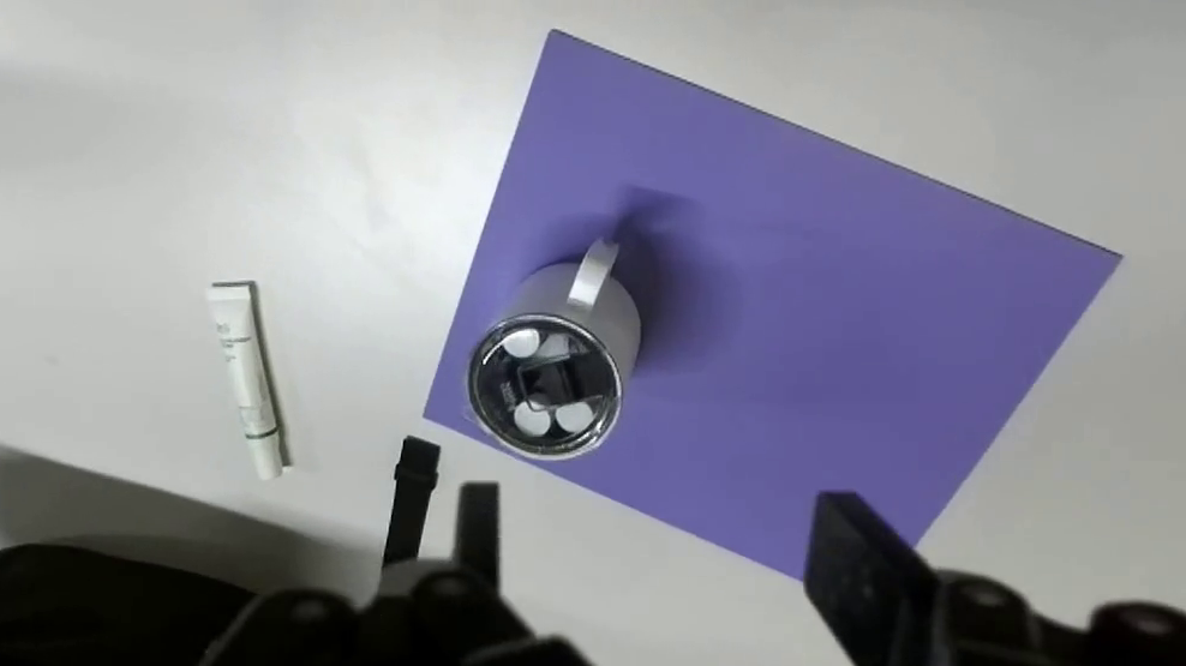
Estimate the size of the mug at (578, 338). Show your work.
True size: about 11.6 cm
Opposite edges: (505, 444), (619, 282)
Size in the image = sqrt((619 - 505)^2 + (444 - 282)^2) = 198 px
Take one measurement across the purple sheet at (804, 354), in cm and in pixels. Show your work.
True size: about 32.7 cm
Opposite edges: (485, 226), (997, 432)
Size in the image = sqrt((997 - 485)^2 + (432 - 226)^2) = 552 px
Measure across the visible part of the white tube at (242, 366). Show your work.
True size: about 14.5 cm
Opposite edges: (228, 283), (263, 479)
Size in the image = sqrt((263 - 228)^2 + (479 - 283)^2) = 199 px
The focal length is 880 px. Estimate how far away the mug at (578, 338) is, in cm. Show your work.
Depth = focal length * true size / size in the image = 880 * 11.6 / 198 = 51.6 cm
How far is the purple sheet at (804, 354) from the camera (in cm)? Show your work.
Depth = focal length * true size / size in the image = 880 * 32.7 / 552 = 52.1 cm
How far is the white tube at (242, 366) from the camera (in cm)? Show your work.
Depth = focal length * true size / size in the image = 880 * 14.5 / 199 = 64.1 cm
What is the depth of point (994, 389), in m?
0.508
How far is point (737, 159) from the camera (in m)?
0.487
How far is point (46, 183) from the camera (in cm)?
60.3
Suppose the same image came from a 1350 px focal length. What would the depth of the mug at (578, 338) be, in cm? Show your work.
Depth = focal length * true size / size in the image = 1350 * 11.6 / 198 = 79.1 cm
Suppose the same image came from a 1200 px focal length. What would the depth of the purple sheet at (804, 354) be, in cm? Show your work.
Depth = focal length * true size / size in the image = 1200 * 32.7 / 552 = 71.1 cm
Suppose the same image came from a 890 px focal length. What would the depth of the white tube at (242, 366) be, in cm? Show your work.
Depth = focal length * true size / size in the image = 890 * 14.5 / 199 = 64.8 cm
